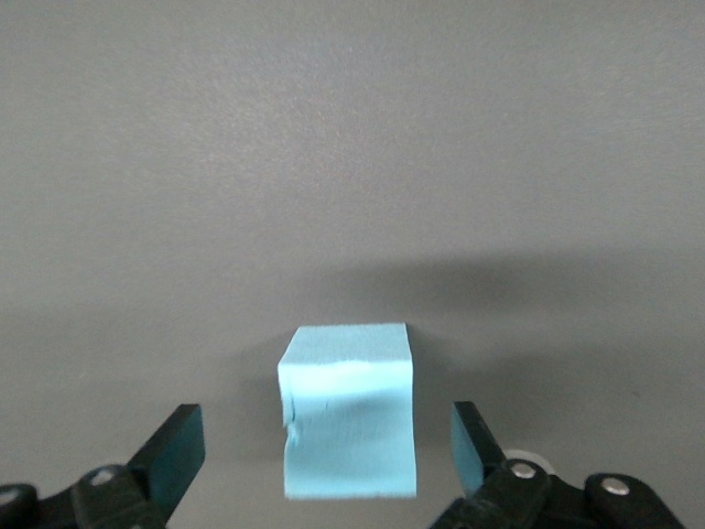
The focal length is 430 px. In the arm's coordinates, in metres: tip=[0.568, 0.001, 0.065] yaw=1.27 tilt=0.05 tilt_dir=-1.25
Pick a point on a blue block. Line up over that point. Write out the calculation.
Blue block: pixel (349, 410)
Going straight down, the gripper lands at: (330, 425)
Offset right in the picture ≈ 0.008 m
Offset up in the picture ≈ 0.007 m
Picture right, in the arm's axes = (cos(yaw), sin(yaw)) = (cos(1.27), sin(1.27)) = (0.296, 0.955)
Picture up, in the arm's axes = (-sin(yaw), cos(yaw)) = (-0.955, 0.296)
Move = offset right · picture right + offset up · picture up = 0.008 · (0.296, 0.955) + 0.007 · (-0.955, 0.296) = (-0.004, 0.010) m
Target = tip + move = (0.568, 0.001) + (-0.004, 0.010) = (0.564, 0.011) m
Length of the move = √((-0.004)² + 0.010²) = 0.011 m
Already lined up (within 0.02 m)? 0.011 < 0.02, so yes
